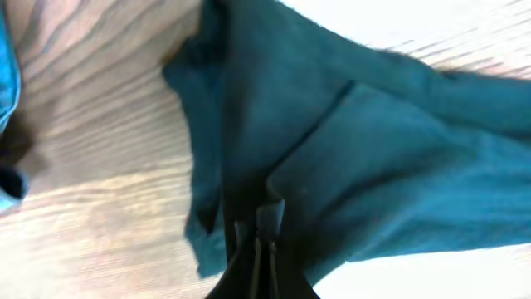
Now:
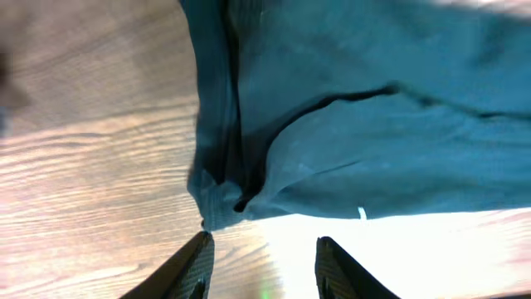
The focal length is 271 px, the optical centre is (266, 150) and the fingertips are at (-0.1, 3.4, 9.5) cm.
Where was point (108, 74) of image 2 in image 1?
[116, 140]
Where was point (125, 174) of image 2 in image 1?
[129, 224]
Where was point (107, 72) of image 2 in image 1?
[116, 139]
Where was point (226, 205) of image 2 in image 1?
[219, 253]
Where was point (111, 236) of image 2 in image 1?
[114, 282]
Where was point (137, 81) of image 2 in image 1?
[141, 145]
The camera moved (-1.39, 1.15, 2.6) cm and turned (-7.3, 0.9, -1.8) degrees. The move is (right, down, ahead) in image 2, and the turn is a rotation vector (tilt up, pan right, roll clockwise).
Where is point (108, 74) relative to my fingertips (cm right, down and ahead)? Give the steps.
Match in image 1: (116, 140)
Lens distortion: small
Corrected for the turn = (116, 140) rotated by (7.3, -0.9, 1.8) degrees = (109, 100)
Shift in y = 100 − 74 = 26 px
Pixels from centre = 100 − 150 = -50 px
Depth = (focal length × move down − pixels from centre × move ahead) / shift = (271 × 1.15 − (-50) × 2.6) / 26 = (311.65 − (-130)) / 26 = 441.65 / 26 = 17.0 cm
Right of the camera ≈ -10.1 cm
Down from the camera ≈ -4.8 cm
Offset = (right, down, depth) − fingertips = (-10.1, -4.8, 17.0) − (-0.1, 3.4, 9.5) = (-10.0, -8.2, 7.5) cm
Between the fingers? no
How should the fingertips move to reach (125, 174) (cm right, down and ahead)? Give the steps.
Match in image 1: (129, 224)
Lens distortion: small, but the parallax is too slight for a reliable depth
Depth ≈ 20.7 cm
Right of the camera = (x − centre x) × depth / focal length = (125 − 266) × 20.7 / 271 = -10.8 cm
Down from the camera = (y − centre y) × depth / focal length = (174 − 150) × 20.7 / 271 = 1.8 cm
Offset = (right, down, depth) − fingertips = (-10.8, 1.8, 20.7) − (-0.1, 3.4, 9.5) = (-10.7, -1.6, 11.2) cm
Between the fingers? no
